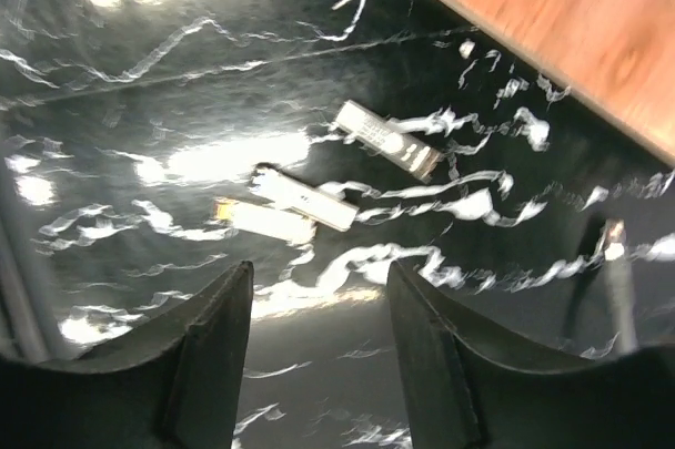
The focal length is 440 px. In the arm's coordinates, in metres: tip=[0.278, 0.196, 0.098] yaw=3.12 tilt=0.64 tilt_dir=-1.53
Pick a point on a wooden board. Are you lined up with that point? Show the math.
Wooden board: pixel (584, 10)
Where the gripper would land, going straight down: (329, 213)
Error right in the picture: about 0.117 m
Error up in the picture: about 0.099 m
Picture right, in the arm's axes = (cos(yaw), sin(yaw)) = (cos(3.12), sin(3.12)) = (-1.000, 0.022)
Picture up, in the arm's axes = (-sin(yaw), cos(yaw)) = (-0.022, -1.000)
Move = error right * picture right + error up * picture up = 0.117 * (-1.000, 0.022) + 0.099 * (-0.022, -1.000) = (-0.119, -0.096) m
Goal = tip + move = (0.278, 0.196) + (-0.119, -0.096) = (0.159, 0.100) m
Length of the move = sqrt((-0.119)^2 + (-0.096)^2) = 0.153 m
Lined up (within 0.02 m)? 0.153 >= 0.02, so no
